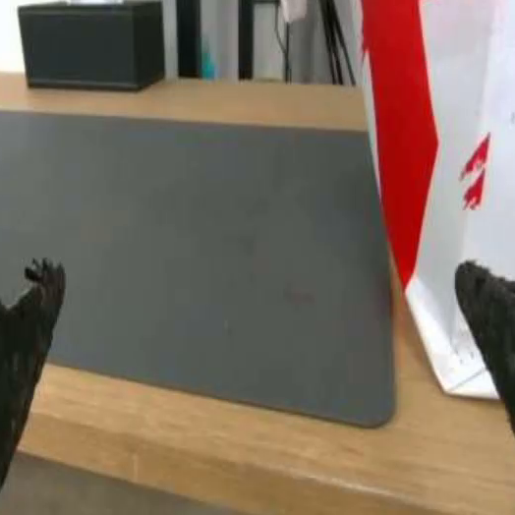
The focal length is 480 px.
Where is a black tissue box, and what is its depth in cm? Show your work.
Location: (85, 46)
Edge pixels: (23, 47), (163, 45)
Size in pixels = √((163 - 23)² + (47 - 45)²) = 140 px
Physical size ≈ 22.9 cm
Distance from the camera = focal length × physical size / size in pixels = 480 × 22.9 / 140 = 78.5 cm
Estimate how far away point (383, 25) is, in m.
0.229
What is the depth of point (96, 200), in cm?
42.9
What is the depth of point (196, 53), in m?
0.981
